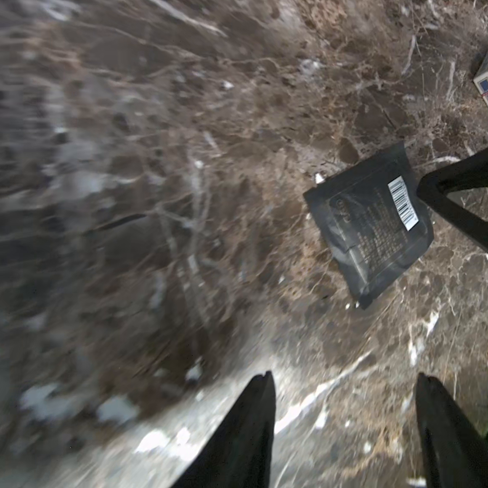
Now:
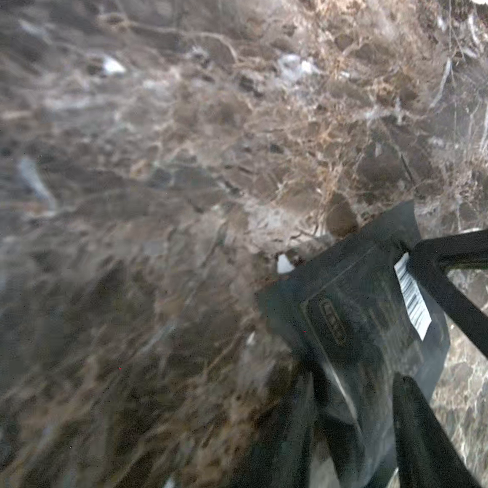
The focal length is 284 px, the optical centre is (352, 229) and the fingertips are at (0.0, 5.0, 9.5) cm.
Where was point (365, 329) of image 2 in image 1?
[363, 217]
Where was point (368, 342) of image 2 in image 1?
[365, 224]
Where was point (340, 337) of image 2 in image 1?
[347, 219]
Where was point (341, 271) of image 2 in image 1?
[351, 184]
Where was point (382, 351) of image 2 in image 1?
[374, 230]
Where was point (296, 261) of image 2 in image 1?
[325, 177]
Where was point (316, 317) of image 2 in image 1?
[334, 207]
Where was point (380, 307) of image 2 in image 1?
[375, 207]
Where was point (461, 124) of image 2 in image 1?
[428, 82]
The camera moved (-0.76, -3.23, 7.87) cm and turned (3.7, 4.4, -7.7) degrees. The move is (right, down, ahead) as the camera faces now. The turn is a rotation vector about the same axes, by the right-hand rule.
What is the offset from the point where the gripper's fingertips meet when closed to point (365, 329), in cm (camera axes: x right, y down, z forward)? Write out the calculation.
Match in image 1: (363, 217)
Lens distortion: small, but non-square pixels can throw off triangulation
Depth by eye ≈ 10.7 cm
Right of the camera ≈ 0.5 cm
Down from the camera ≈ 3.6 cm
From the fingertips = (right, down, depth) - fingertips = (0.5, 3.6, 10.7) - (0.0, 5.0, 9.5) = (0.5, -1.4, 1.2) cm
Between the fingers? no
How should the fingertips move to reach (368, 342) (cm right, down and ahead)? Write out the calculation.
Match in image 1: (365, 224)
Lens distortion: small
With the camera's turn undone = (365, 224) rotated by (-3.7, -4.4, 7.7) degrees = (343, 243)
Shift in y = 243 - 342 = -99 px
Pixels from centre = 243 - 229 = 14 px
Depth = (focal length * move down - pixels from centre * move ahead) / shift = (284 * (-3.23) - 14 * 7.87) / (-99) = (-917.32 - 110.18) / (-99) = -1027.5 / (-99) = 10.4 cm
Right of the camera ≈ 0.6 cm
Down from the camera ≈ 3.9 cm
From the fingertips = (right, down, depth) - fingertips = (0.6, 3.9, 10.4) - (0.0, 5.0, 9.5) = (0.6, -1.1, 0.9) cm
Between the fingers? maybe
